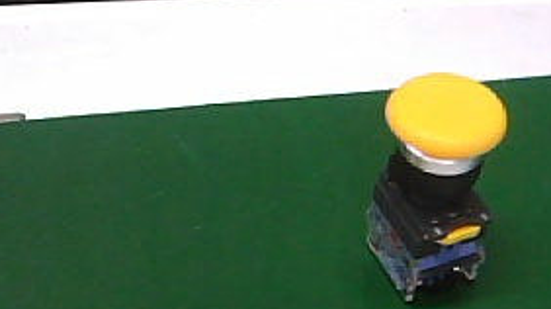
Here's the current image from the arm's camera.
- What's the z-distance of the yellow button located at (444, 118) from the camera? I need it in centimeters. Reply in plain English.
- That's 28.7 cm.
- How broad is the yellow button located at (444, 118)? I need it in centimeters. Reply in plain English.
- About 3.7 cm.
